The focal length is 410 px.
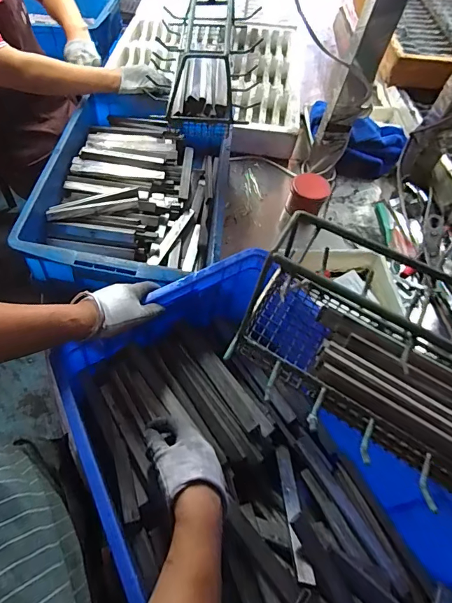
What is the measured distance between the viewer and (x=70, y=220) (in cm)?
73.7

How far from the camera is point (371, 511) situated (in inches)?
27.17

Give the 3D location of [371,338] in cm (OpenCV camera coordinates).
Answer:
(13.3, 2.3, 45.5)

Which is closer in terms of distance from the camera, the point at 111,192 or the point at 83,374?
the point at 83,374

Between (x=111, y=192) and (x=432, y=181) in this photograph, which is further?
(x=432, y=181)

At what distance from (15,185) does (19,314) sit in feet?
2.983

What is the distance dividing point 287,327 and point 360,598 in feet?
1.027

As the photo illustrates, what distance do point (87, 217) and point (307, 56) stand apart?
0.931m

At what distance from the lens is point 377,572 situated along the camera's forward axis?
60.1 centimetres

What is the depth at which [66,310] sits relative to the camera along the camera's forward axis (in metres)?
0.482

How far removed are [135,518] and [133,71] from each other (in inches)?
32.78

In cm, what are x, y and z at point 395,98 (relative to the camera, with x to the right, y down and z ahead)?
(43.5, -55.1, 108.2)

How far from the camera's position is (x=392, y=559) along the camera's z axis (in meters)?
0.646

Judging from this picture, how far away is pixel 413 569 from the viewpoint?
652 millimetres

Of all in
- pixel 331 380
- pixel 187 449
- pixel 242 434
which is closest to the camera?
pixel 331 380

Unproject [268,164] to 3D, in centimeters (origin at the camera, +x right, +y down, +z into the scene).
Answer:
(9.9, -36.0, 101.3)

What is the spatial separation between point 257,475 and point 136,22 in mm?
1288

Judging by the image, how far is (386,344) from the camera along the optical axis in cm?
45.3

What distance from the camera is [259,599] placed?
560 mm

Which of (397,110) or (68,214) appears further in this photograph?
(397,110)

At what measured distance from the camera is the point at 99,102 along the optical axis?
84.1cm

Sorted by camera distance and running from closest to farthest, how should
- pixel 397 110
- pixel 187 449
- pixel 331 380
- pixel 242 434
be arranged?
pixel 331 380
pixel 187 449
pixel 242 434
pixel 397 110

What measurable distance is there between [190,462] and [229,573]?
0.175 m
